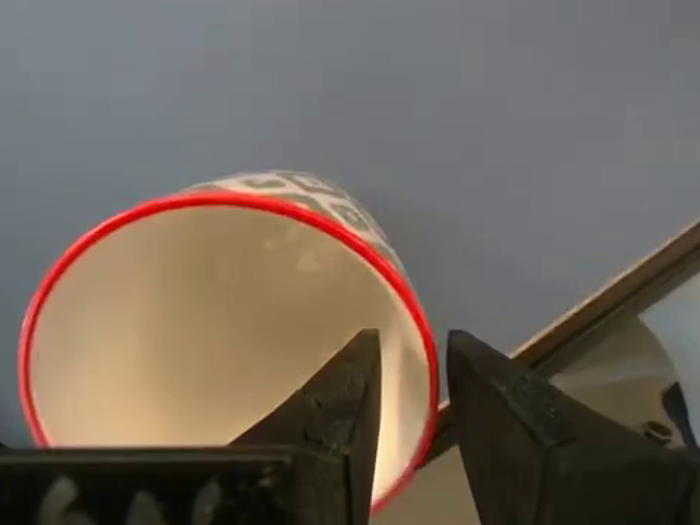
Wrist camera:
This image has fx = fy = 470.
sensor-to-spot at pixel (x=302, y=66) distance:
181 millimeters
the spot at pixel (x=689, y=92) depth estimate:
183 millimeters
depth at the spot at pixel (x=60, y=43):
179 millimeters
